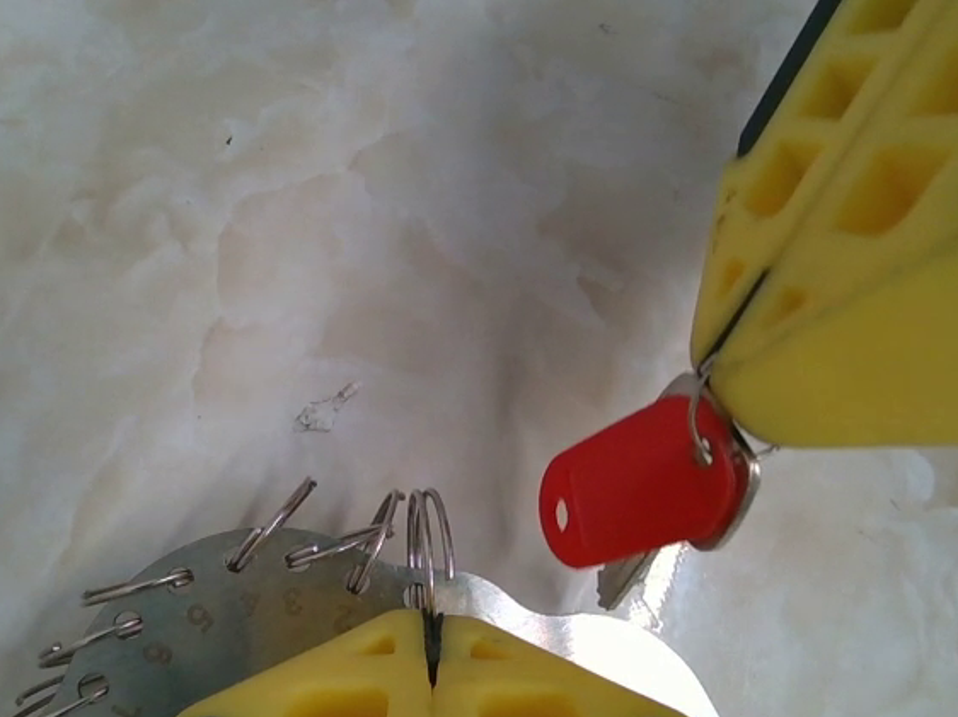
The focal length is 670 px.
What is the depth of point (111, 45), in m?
0.16
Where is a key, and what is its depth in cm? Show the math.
Position in the image: (636, 494)
Endpoints: (608, 425), (674, 543)
Apparent span = √((674 - 608)² + (543 - 425)²) = 135 px
Real span ≈ 2.2 cm
Depth = focal length × real span / apparent span = 670 × 2.2 / 135 = 10.9 cm
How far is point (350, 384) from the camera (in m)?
0.15
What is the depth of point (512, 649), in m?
0.08
